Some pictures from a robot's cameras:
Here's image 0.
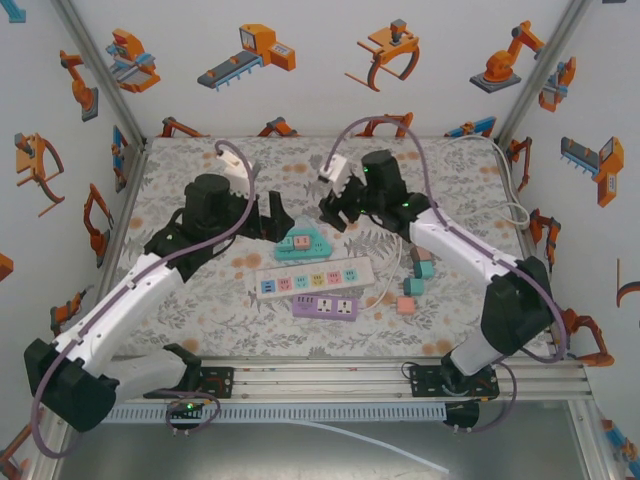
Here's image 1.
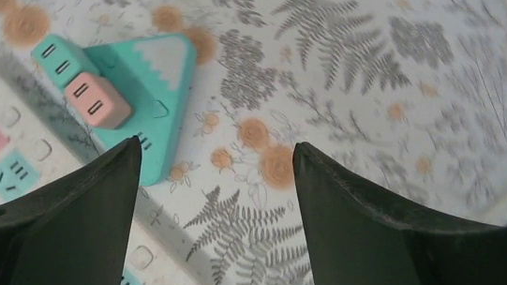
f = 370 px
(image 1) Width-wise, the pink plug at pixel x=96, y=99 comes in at 3 cm.
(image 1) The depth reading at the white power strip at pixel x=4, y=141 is 32 cm.
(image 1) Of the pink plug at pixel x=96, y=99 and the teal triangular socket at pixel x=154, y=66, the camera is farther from the teal triangular socket.
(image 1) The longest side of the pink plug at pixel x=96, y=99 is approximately 5 cm.
